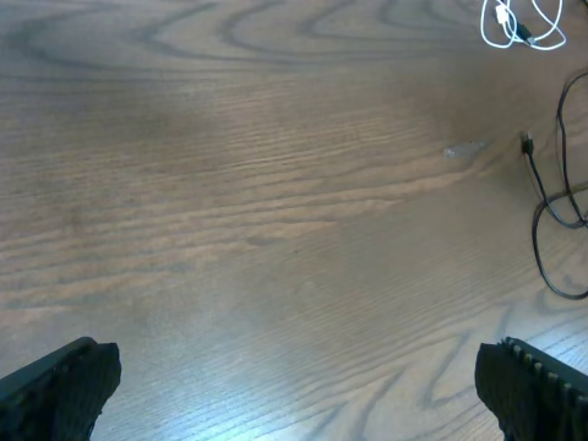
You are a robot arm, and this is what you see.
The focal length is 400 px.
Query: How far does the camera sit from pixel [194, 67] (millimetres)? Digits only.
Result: 433
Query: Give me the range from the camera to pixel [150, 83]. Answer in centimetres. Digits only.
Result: 41.0
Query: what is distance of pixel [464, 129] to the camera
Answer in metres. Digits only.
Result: 0.571
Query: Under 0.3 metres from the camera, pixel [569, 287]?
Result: Nope
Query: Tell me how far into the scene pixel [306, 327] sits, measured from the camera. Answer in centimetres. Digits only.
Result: 41.4
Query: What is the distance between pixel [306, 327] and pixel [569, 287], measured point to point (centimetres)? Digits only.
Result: 42.9
